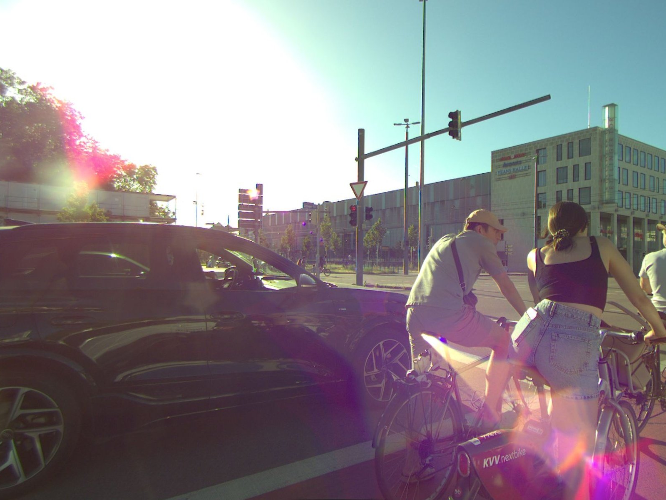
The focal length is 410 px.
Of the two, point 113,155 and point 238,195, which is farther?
point 113,155

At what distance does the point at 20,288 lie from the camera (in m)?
2.62

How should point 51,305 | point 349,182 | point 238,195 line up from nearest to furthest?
point 51,305 → point 349,182 → point 238,195

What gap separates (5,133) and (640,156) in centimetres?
9006

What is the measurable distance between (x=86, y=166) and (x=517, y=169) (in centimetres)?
6402

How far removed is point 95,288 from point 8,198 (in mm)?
47663

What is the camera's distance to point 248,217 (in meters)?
33.0

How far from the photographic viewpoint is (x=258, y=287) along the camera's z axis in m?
4.03

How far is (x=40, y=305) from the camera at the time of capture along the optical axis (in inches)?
99.8

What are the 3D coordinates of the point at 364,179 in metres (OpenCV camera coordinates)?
(1.23, -2.65, 16.15)

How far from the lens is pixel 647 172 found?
226ft

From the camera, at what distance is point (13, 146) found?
161 feet

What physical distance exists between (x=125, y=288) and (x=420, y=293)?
1.97 meters

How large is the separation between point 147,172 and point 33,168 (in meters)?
19.2

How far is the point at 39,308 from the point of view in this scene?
258 centimetres

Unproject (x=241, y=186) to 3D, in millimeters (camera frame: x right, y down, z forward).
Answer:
(-7280, -4886, 32902)

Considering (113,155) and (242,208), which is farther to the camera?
(113,155)

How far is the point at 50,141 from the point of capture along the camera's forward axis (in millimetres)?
47032

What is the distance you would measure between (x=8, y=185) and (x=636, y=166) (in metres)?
85.9

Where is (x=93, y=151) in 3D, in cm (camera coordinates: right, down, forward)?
(-2928, -1161, 5066)

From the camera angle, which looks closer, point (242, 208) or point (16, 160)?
point (242, 208)

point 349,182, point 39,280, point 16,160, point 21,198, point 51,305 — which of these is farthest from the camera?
point 16,160

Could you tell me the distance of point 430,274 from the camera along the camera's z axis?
2.52 meters
